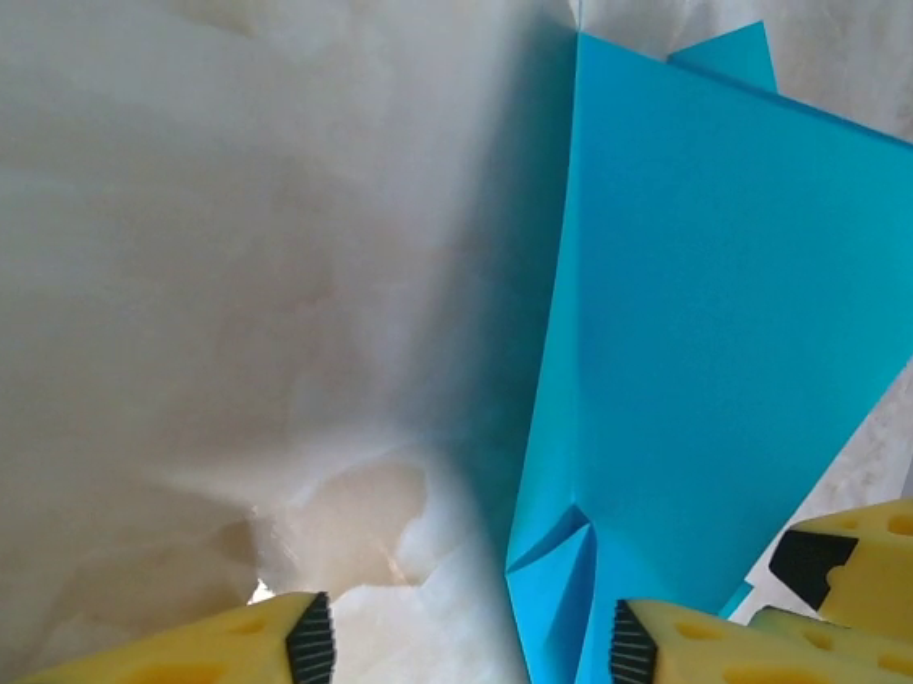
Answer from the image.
**So how far away from us is the teal paper at pixel 764,252 in this picture in centimeters?**
10.9

**Is the teal paper at pixel 764,252 found on the right side of the jaws from the camera's view?**
Yes.

